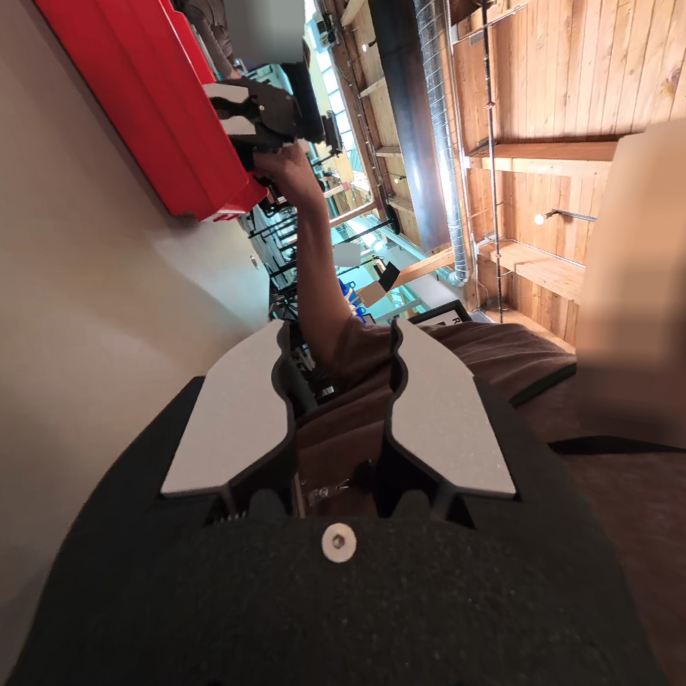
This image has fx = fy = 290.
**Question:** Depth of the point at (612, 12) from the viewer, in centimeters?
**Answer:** 207.1 centimeters

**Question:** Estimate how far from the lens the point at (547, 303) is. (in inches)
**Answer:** 159.0 inches

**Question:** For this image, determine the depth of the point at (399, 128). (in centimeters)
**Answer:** 387.4 centimeters

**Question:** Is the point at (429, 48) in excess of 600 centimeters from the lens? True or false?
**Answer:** false

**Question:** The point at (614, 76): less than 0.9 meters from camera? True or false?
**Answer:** false

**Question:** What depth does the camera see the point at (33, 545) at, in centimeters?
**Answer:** 10.7 centimeters

